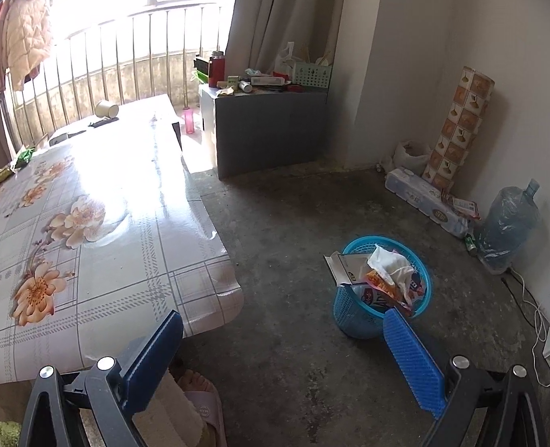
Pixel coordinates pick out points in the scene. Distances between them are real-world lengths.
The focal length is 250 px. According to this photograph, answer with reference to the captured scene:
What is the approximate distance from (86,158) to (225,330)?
1.840 feet

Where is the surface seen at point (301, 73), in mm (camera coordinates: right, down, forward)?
(121, -734, 1044)

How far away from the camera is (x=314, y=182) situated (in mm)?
1208

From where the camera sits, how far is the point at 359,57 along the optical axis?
958 mm

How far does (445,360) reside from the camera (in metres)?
0.06

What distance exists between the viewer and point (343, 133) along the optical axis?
4.052 feet

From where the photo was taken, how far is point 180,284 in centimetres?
19.8

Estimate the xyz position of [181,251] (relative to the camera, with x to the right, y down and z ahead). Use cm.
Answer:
(-8.9, 2.5, 22.4)

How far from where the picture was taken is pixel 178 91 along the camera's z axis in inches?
76.52

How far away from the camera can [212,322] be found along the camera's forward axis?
185 millimetres

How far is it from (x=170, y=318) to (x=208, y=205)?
97.1 centimetres

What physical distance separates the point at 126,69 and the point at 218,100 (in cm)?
152.8

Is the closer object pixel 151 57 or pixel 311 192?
pixel 311 192

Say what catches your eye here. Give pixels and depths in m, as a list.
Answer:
- blue basket (380,286): 0.480 m

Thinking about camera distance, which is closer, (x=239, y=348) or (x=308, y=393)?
(x=308, y=393)

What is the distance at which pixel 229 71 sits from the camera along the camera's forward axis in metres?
1.08

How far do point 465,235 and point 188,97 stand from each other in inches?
94.54

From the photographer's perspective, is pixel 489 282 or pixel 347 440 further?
pixel 489 282
